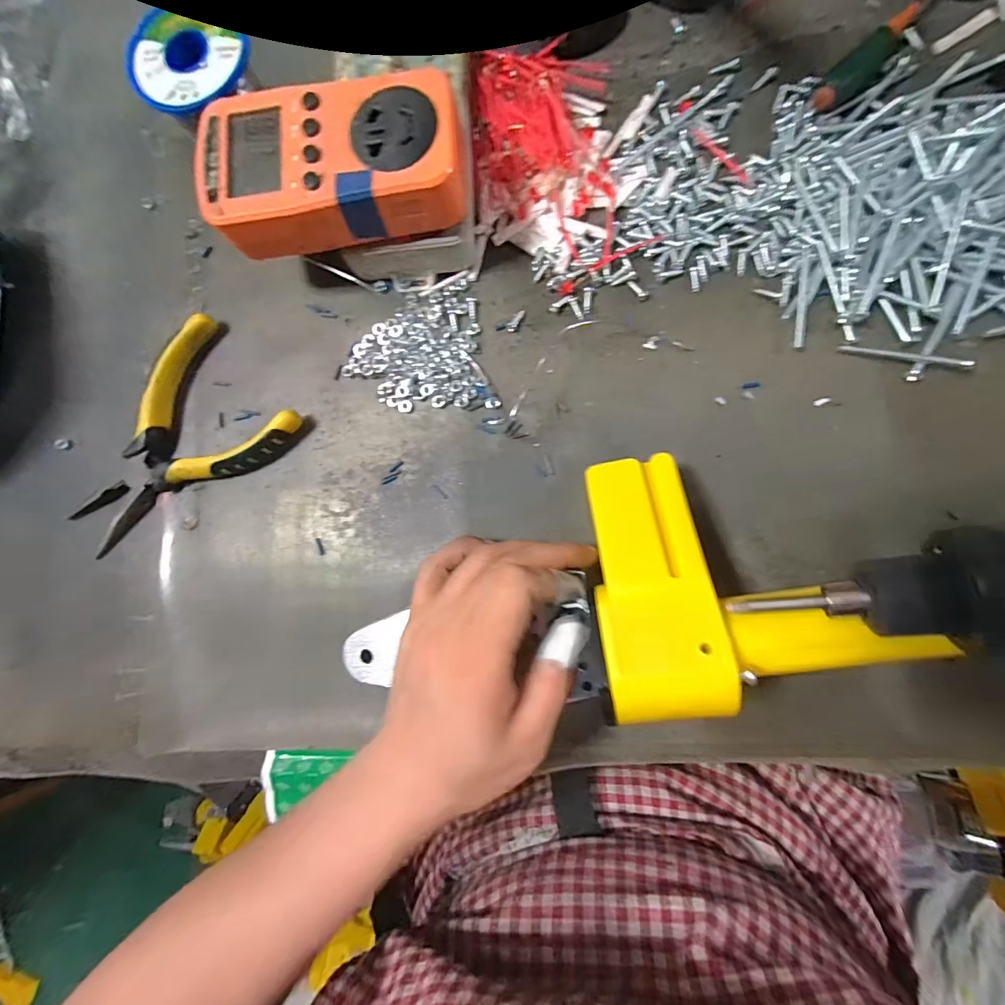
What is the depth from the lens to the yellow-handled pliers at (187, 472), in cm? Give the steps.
Edges: (205, 314), (96, 559)
Real size parallel to the image plane: about 16.0 cm
Size in pixels = sqrt((205 - 96)^2 + (559 - 314)^2) = 268 px
Focal length: about 440 px
Distance from the camera = focal length * real size / size in pixels = 440 * 16.0 / 268 = 26.3 cm
